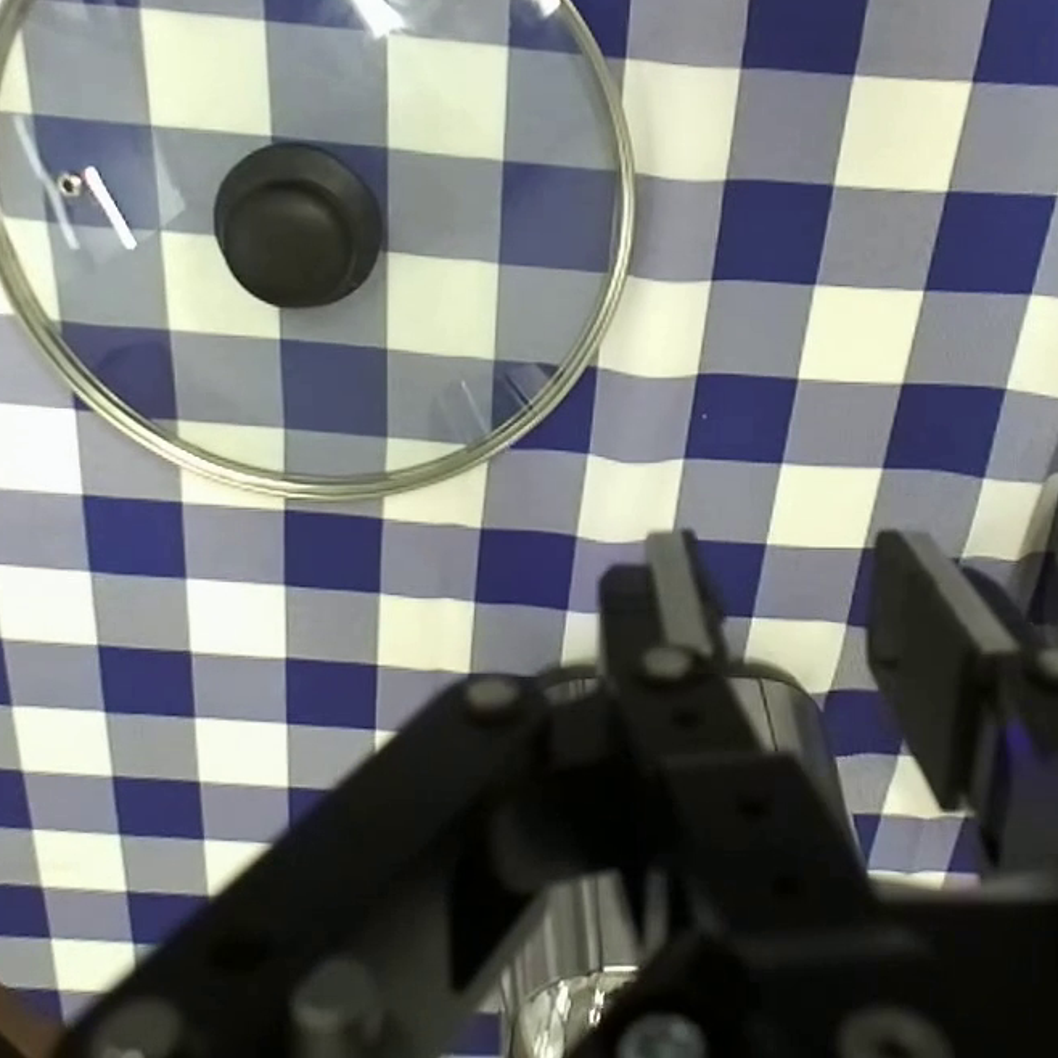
Tell me if the round knob would slide into a 25 mm opening without touching the sides. (yes/no)
Answer: no
How far is the round knob from where the picture was taken? Roughly is fine.
Answer: 408 mm
